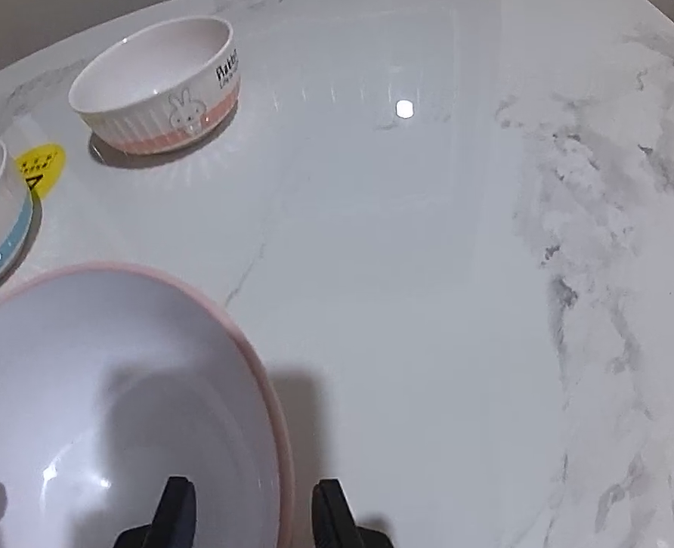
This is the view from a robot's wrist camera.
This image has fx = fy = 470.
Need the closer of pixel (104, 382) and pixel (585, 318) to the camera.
pixel (104, 382)
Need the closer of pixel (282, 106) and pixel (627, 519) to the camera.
pixel (627, 519)
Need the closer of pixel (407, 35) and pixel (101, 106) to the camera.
pixel (101, 106)
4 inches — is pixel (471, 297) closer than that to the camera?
no
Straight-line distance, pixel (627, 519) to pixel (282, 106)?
12.1 inches
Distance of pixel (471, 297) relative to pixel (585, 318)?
2.3 inches
